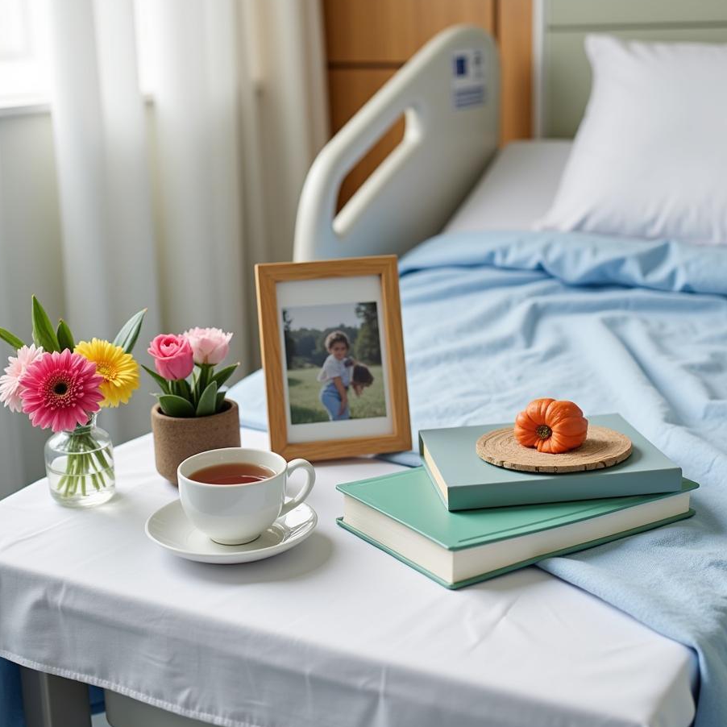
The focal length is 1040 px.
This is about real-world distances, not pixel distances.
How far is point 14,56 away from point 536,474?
1.60 metres

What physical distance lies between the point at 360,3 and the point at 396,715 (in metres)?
2.18

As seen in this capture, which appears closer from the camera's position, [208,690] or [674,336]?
[208,690]

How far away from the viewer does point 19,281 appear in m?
1.91

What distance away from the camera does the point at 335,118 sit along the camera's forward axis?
2.72 metres

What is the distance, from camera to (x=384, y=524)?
91 centimetres

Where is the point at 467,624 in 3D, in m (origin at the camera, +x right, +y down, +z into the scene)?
(0.08, 0.20, 0.77)

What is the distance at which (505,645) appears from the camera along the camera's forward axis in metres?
0.75

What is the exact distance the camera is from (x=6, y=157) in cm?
186

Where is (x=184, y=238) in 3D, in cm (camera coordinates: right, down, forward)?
(-37, -26, 219)

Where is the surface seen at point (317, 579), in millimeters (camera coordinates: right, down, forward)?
(-38, 179, 862)

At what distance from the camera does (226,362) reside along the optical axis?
2.36m

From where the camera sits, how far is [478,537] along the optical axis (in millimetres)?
835

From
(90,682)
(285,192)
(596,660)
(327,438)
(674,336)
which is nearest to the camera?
(596,660)

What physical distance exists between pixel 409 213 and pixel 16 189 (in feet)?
2.54

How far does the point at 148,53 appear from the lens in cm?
220

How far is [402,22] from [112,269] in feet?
3.36

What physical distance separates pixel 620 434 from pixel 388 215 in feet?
3.86

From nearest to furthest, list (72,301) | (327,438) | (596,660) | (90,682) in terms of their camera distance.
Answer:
(596,660) < (90,682) < (327,438) < (72,301)

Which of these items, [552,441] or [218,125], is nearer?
[552,441]

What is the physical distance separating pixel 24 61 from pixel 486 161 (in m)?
1.03

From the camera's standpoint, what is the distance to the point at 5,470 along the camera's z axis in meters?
1.78
